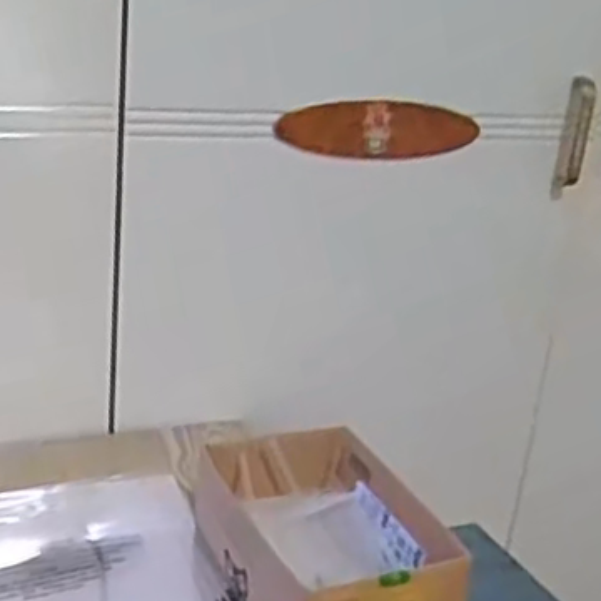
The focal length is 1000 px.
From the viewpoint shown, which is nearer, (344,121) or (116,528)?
(116,528)

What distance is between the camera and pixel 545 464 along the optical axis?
5.060ft

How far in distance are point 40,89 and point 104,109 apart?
51 millimetres

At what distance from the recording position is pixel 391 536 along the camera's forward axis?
713 mm

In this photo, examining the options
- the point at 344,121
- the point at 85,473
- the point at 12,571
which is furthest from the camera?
the point at 344,121

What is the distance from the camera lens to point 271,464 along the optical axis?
76.1 cm

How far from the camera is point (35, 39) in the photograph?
77.0 cm

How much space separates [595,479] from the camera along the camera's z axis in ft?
4.99

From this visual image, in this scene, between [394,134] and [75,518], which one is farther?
[394,134]

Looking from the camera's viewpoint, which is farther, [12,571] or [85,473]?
[85,473]

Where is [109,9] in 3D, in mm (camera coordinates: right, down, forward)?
(-149, -226, 774)

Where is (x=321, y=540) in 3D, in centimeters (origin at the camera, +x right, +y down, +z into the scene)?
(1.5, 17.3, 72.1)

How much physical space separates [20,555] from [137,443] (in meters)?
0.19

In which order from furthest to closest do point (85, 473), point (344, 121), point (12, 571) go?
1. point (344, 121)
2. point (85, 473)
3. point (12, 571)

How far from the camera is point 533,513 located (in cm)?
155.2

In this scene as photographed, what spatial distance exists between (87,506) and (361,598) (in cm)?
24.5

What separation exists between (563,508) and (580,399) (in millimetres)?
175

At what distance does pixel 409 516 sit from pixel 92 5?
17.83 inches

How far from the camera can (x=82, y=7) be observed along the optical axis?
77.1 cm

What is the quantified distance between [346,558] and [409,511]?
0.06 m

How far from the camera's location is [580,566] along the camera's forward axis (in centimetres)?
153.8

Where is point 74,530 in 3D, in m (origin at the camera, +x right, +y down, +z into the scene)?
(-0.166, 0.169, 0.727)

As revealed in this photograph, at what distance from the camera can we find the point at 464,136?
89.4 cm
